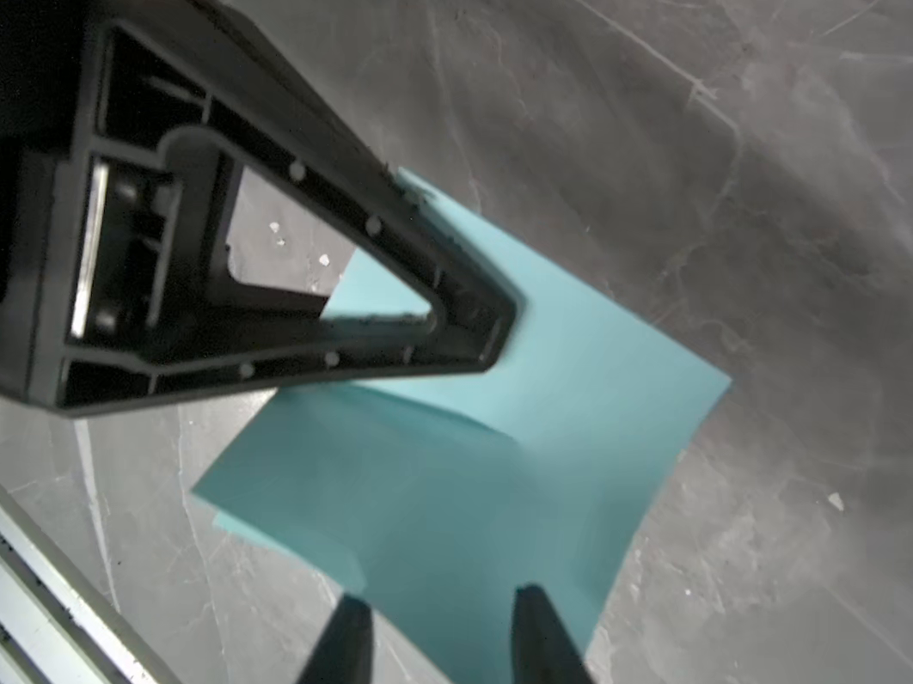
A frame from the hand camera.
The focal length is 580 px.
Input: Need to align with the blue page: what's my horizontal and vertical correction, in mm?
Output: right: 4 mm, up: 4 mm
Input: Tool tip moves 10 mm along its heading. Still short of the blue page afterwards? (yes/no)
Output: yes
